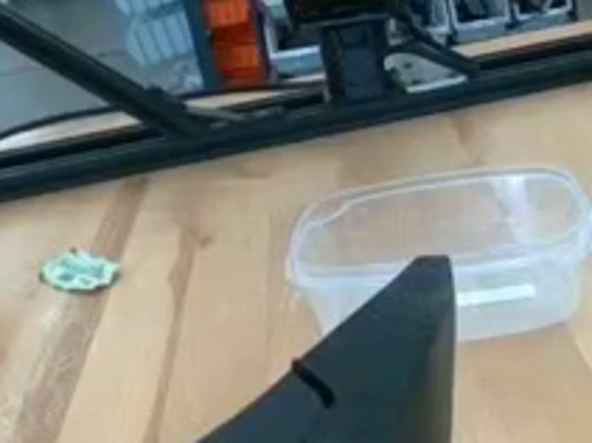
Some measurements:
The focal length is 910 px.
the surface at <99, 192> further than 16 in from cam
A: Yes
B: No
A
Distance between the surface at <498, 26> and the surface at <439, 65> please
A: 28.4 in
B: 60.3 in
B
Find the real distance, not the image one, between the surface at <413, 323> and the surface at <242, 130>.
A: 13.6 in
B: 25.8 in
B
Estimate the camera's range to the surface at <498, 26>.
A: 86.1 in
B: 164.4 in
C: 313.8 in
A
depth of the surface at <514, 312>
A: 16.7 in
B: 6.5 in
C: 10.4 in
A
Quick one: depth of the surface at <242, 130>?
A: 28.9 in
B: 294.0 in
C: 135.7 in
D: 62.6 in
A
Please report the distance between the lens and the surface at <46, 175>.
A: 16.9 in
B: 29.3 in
B
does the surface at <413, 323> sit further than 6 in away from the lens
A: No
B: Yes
A
